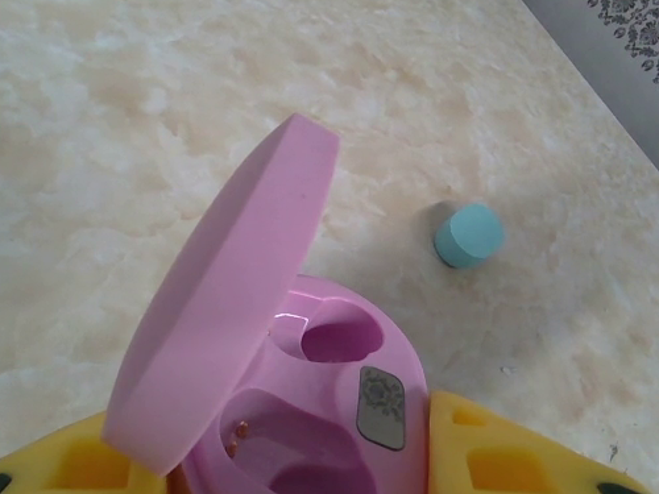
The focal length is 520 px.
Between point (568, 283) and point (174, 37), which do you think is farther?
point (568, 283)

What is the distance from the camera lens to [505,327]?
399 millimetres

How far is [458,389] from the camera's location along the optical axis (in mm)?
350

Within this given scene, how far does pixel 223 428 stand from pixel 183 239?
0.241m

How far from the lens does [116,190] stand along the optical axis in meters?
0.298

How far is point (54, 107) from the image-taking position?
304 mm

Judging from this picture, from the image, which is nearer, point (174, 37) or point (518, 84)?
point (174, 37)

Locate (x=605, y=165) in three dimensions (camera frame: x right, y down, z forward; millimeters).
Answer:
(316, -94, 608)

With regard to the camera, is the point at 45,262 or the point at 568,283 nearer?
the point at 45,262

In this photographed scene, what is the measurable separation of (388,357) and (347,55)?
42.4 cm

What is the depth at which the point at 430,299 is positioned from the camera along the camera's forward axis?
14.81 inches

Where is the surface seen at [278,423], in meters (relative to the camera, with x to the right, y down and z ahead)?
(-0.008, 0.028, 0.081)

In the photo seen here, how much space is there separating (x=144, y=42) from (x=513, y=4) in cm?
55.4

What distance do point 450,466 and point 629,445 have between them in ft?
1.345

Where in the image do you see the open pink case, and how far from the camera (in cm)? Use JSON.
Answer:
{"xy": [281, 434], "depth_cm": 8.1}

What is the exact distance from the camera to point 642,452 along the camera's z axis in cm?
40.5

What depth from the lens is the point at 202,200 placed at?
0.323 meters

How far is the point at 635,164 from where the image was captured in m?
0.648
